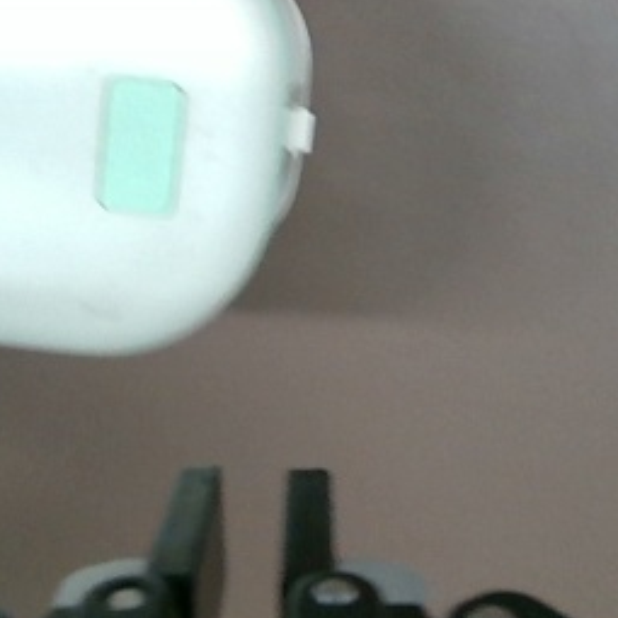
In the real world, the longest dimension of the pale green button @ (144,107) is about 45 millimetres.
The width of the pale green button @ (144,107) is 25 millimetres.
